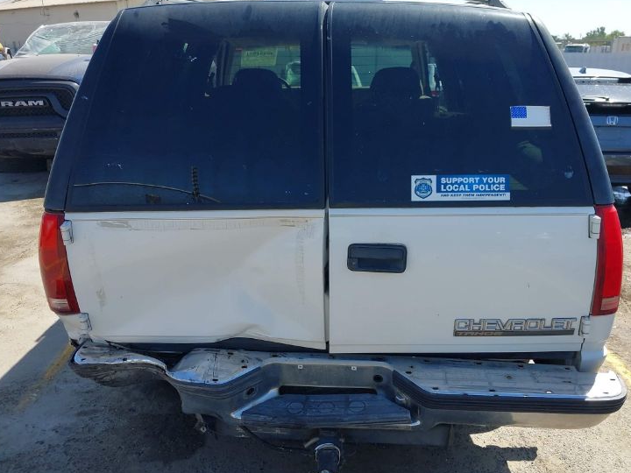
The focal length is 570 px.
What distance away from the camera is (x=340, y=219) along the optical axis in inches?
90.1

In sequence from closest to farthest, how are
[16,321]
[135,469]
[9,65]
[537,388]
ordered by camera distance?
[537,388]
[135,469]
[16,321]
[9,65]

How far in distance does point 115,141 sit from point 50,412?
1974mm

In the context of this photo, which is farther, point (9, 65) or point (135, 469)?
point (9, 65)

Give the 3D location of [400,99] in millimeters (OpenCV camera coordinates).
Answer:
(365, -592, 2441)

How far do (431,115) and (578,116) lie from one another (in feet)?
2.00

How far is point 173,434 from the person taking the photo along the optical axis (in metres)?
3.26

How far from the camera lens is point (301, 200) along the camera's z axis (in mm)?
2307

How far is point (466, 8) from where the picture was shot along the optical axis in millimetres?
2519

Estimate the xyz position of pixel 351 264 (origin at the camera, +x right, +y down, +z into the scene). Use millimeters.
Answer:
(148, 115, 2297)

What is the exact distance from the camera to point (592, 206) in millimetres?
2254

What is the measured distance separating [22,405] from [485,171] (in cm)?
310

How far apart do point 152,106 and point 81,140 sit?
0.33m

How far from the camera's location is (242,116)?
244 cm

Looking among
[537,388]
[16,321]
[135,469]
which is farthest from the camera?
[16,321]

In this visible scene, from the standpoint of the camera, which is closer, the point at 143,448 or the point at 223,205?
the point at 223,205

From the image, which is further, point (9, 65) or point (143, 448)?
point (9, 65)

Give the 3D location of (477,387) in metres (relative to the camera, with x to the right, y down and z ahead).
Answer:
(0.66, 0.62, 2.30)

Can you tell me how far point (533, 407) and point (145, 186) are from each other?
71.2 inches

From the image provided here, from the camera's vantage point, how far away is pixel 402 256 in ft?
7.47

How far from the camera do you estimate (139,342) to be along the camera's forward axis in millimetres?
2588

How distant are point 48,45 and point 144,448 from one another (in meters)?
8.57

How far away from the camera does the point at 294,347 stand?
2516mm
